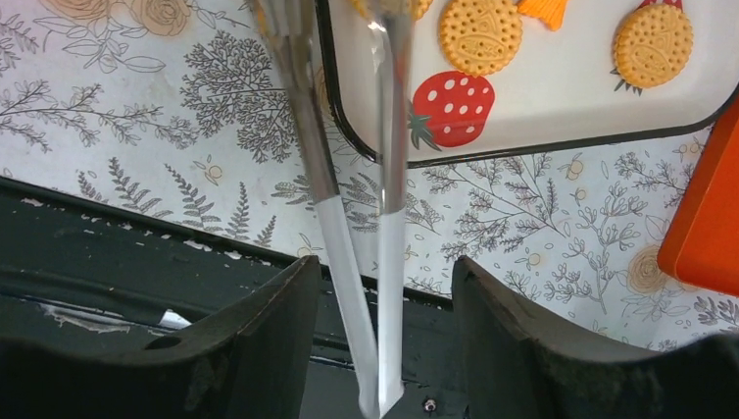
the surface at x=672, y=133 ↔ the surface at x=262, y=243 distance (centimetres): 27.2
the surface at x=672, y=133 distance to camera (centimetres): 26.2
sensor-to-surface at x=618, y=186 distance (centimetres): 28.9
